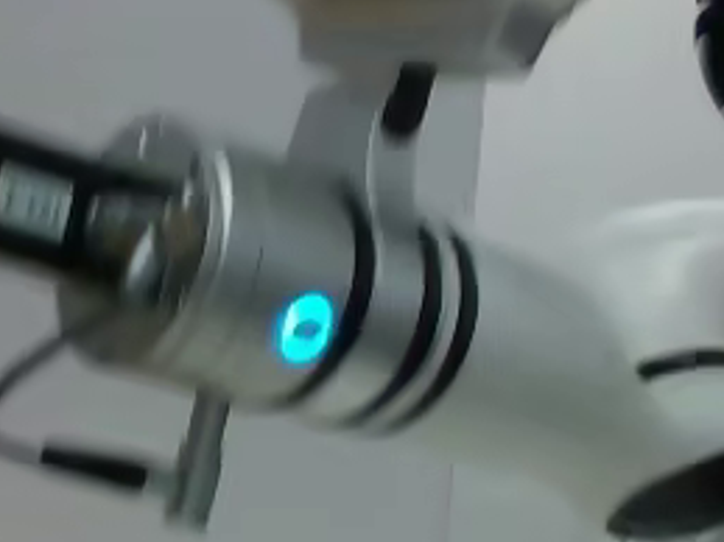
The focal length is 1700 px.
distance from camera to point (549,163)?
~267.3 cm
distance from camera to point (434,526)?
~79.6 cm
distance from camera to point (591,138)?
~266.8 cm
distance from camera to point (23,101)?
~81.8 cm
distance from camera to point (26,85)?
~81.8 cm
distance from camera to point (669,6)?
~266.8 cm
